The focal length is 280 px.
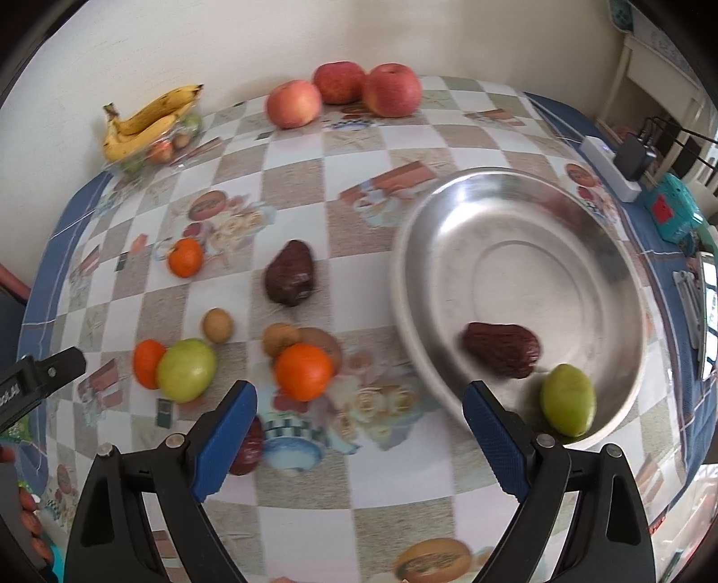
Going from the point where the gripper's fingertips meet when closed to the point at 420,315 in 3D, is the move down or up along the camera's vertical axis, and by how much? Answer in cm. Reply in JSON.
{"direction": "up", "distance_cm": 3.2}

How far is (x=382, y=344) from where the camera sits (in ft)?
0.61

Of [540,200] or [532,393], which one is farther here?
[540,200]

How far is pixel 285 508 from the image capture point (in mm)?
145

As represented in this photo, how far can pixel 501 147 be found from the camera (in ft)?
0.80

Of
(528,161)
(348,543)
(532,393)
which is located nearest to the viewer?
(348,543)

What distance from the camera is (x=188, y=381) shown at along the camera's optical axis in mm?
155

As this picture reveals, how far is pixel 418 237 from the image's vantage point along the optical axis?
0.19m

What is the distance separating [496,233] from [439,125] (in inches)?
6.79

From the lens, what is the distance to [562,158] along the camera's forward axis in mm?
238

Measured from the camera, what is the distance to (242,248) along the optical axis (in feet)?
0.74

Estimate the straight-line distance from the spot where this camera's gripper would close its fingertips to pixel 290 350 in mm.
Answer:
52

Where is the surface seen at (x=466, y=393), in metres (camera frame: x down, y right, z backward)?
(0.035, 0.045, -0.103)

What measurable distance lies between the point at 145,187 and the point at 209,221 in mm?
193

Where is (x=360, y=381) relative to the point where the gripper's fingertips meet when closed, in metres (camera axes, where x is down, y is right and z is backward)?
(0.012, 0.001, -0.048)

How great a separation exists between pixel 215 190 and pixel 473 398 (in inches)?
12.13

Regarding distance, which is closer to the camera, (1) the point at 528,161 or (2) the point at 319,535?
(2) the point at 319,535

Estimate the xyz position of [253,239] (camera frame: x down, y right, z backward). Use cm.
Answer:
(-6.2, -9.3, -22.9)

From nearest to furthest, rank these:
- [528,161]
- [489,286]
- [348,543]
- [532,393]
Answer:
1. [348,543]
2. [532,393]
3. [489,286]
4. [528,161]

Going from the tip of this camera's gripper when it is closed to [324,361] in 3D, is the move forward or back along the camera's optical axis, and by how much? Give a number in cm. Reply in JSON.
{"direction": "forward", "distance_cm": 3.0}

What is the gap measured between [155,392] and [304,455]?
141mm

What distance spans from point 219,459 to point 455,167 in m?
0.29

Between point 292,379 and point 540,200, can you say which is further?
point 540,200

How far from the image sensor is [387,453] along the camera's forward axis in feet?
0.52

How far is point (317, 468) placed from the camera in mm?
156

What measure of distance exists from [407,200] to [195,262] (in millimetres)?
194

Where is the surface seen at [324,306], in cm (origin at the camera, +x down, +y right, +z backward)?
(-0.1, -2.4, -20.0)
